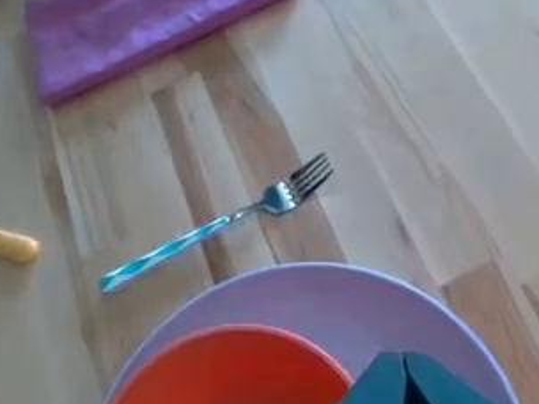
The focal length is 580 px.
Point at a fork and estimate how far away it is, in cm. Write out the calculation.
Location: (284, 195)
Endpoints: (106, 293), (330, 168)
Apparent span = sqrt((330 - 106)^2 + (293 - 168)^2) = 257 px
Actual span: about 18.3 cm
Depth = focal length * actual span / apparent span = 580 * 18.3 / 257 = 41.3 cm
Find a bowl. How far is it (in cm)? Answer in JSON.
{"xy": [226, 401], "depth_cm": 33.1}
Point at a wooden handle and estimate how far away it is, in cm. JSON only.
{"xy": [13, 247], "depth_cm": 43.4}
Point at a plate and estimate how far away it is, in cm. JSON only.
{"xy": [355, 310], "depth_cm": 35.0}
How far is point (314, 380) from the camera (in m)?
0.300
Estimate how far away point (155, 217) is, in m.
0.425
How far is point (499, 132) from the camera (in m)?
0.391
